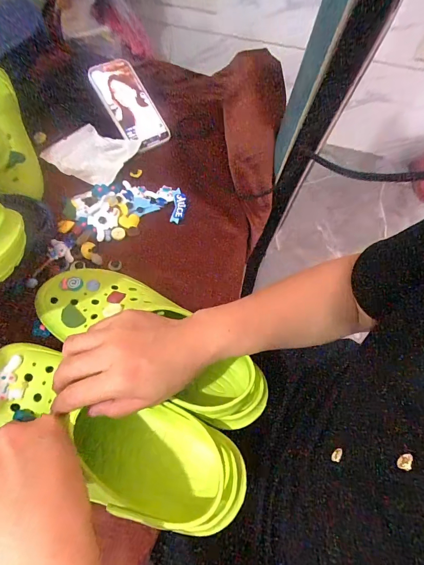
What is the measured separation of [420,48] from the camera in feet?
3.744

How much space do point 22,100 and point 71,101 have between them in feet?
0.293

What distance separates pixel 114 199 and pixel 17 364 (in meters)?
0.280

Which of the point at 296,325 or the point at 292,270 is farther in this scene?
the point at 292,270

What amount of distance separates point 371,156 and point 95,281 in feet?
5.553

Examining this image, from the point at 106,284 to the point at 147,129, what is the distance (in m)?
0.345

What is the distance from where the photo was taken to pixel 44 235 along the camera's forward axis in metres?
0.479

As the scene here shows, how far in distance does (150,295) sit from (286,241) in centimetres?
114.3

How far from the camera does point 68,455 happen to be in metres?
0.251

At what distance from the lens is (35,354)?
0.347 m

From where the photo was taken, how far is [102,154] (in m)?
0.593

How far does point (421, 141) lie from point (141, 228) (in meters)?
1.582

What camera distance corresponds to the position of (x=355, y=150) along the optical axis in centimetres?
162.2

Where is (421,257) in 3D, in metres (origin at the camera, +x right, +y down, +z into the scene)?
(0.194, -0.023, 0.305)

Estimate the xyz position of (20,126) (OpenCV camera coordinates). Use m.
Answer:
(-0.310, -0.252, 0.532)

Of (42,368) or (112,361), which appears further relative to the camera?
(42,368)

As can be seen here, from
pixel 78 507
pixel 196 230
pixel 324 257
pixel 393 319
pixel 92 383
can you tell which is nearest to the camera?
pixel 78 507

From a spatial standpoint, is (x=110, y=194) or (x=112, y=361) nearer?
(x=112, y=361)

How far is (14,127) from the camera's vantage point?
1.674ft

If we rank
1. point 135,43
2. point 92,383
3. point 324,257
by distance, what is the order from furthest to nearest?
point 324,257 > point 135,43 > point 92,383

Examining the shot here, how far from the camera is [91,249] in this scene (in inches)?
18.44

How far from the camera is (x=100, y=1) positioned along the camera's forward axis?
1.070m

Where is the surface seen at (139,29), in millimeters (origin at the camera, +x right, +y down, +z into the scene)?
(-262, -913, 1187)
